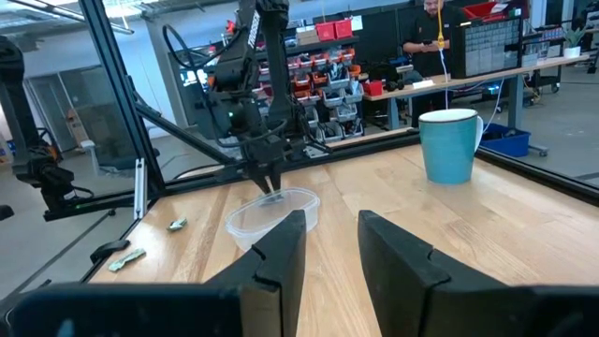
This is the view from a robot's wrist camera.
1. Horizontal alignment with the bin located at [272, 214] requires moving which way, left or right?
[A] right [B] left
B
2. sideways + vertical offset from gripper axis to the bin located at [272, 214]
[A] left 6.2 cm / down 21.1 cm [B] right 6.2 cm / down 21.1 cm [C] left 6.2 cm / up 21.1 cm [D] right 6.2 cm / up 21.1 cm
A
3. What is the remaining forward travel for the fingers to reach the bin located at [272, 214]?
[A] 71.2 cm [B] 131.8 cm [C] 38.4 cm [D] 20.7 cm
C
